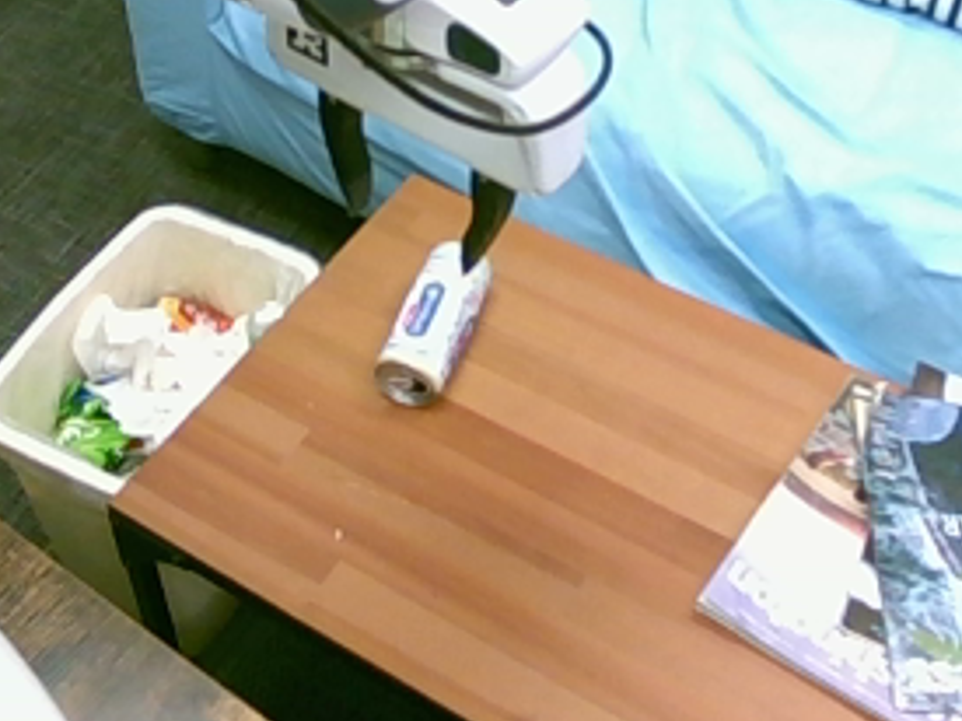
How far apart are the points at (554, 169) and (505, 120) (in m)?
0.036
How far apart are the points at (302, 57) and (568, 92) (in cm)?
17.2
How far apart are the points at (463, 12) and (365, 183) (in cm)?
20.5
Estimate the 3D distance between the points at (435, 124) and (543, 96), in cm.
8.3
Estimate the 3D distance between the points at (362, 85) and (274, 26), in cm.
6.5
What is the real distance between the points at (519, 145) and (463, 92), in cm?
4.1
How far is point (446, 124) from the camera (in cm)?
75.6
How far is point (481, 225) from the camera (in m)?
0.801
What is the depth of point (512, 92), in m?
0.696
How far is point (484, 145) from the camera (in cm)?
74.6
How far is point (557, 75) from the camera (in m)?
0.704
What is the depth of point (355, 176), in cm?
85.3
